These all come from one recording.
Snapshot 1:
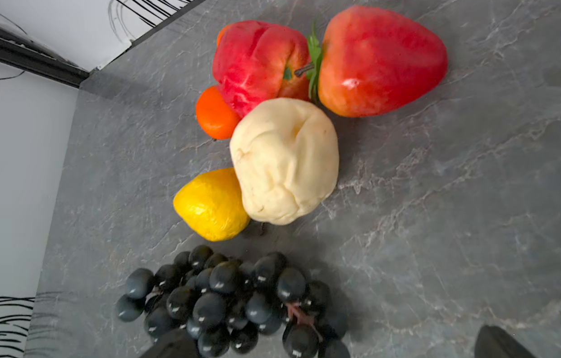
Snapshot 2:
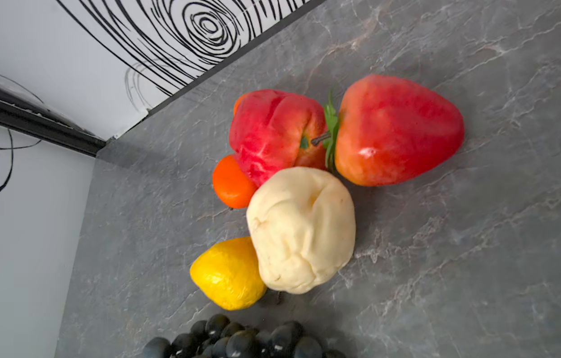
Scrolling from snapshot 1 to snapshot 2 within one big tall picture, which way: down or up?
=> Up
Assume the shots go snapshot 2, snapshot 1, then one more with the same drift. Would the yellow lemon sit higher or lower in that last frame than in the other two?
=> Higher
